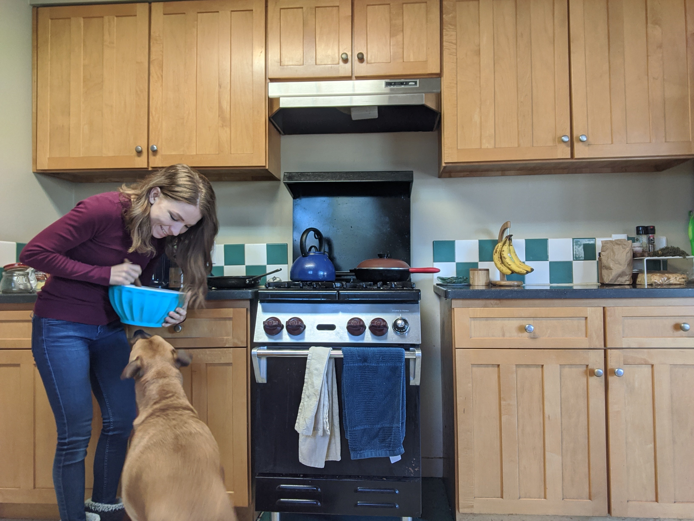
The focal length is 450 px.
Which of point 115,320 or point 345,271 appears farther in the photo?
point 345,271

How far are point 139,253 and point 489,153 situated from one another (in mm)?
1489

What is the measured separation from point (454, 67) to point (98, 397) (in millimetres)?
1957

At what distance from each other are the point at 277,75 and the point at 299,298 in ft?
3.51

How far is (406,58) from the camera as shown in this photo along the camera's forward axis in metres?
2.04

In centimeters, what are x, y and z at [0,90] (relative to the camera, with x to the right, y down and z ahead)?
(-154, -76, 202)

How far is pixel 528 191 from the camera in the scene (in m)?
2.32

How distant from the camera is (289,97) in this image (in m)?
2.01

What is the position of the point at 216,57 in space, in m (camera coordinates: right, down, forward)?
(-0.61, -0.94, 2.11)

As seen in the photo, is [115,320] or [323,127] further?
[323,127]

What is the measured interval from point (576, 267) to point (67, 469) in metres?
2.31

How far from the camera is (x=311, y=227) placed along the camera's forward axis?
2.35 meters

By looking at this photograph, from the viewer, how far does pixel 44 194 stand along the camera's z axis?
7.51 feet

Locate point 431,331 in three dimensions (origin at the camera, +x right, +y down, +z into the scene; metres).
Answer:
(0.44, 0.36, 2.34)

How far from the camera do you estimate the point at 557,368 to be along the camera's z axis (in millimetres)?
1701

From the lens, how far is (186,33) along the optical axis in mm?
2115

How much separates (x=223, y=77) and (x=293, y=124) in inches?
15.2

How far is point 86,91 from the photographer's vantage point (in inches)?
84.2

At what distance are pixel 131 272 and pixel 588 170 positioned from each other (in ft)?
6.92

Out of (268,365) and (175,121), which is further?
(175,121)

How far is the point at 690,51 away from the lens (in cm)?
195
